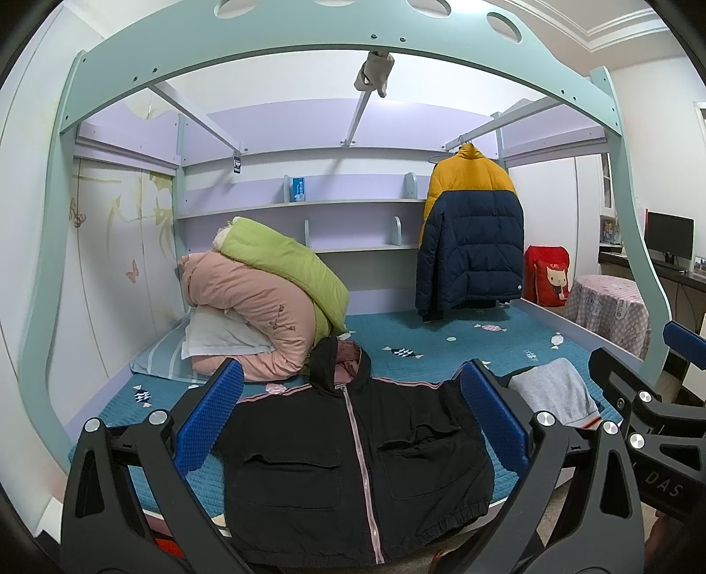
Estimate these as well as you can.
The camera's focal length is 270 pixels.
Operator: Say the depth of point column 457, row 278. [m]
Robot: 1.25
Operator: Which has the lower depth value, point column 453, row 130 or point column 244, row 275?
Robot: point column 244, row 275
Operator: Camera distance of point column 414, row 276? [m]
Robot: 1.60
